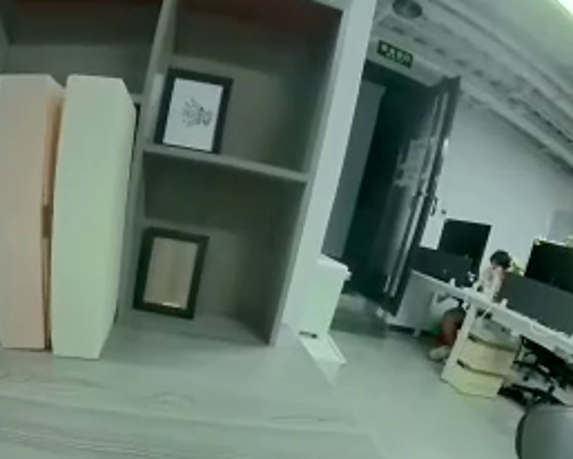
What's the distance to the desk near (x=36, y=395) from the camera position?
Approx. 9.8 inches.
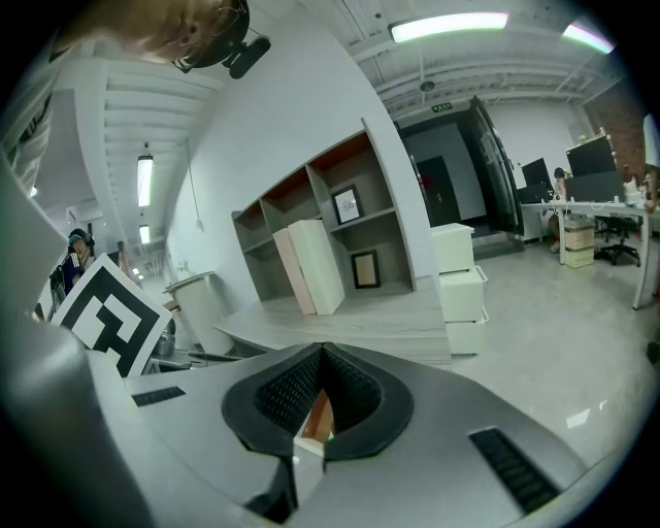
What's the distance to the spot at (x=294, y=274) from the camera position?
Approx. 21.3 inches.
